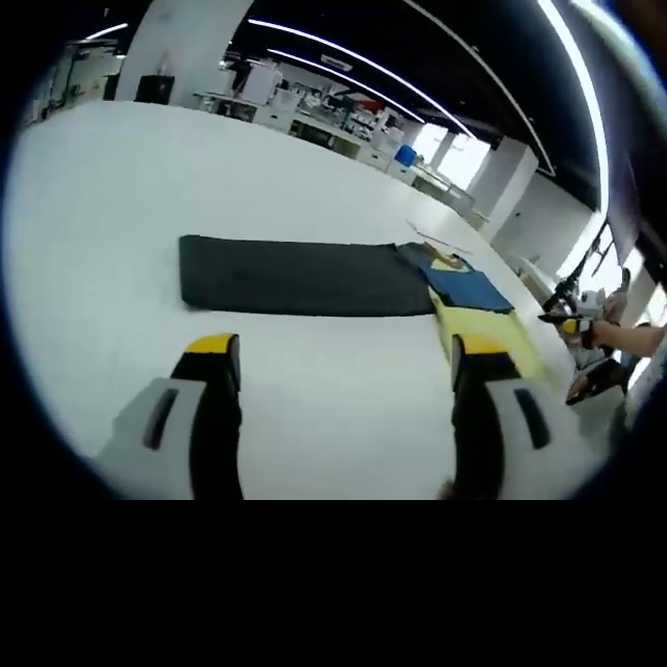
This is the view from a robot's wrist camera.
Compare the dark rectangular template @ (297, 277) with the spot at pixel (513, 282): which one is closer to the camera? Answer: dark rectangular template @ (297, 277)
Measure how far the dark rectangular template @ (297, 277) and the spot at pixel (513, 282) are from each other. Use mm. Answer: 853
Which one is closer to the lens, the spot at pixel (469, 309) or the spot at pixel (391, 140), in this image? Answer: spot at pixel (469, 309)
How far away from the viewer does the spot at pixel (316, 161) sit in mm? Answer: 658
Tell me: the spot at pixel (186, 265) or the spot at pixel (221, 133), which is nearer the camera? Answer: spot at pixel (186, 265)
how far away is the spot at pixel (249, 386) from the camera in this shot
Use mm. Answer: 117
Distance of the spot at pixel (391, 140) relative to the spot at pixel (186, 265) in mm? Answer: 2646
